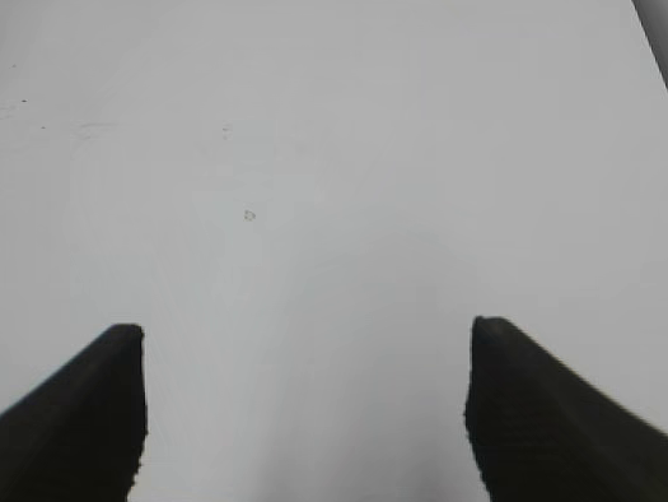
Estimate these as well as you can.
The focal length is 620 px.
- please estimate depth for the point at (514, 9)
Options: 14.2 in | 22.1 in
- 22.1 in
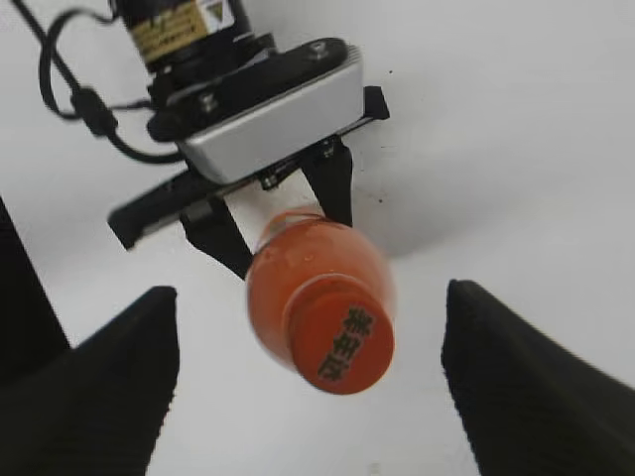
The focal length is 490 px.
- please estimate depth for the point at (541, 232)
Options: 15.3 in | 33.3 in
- 15.3 in
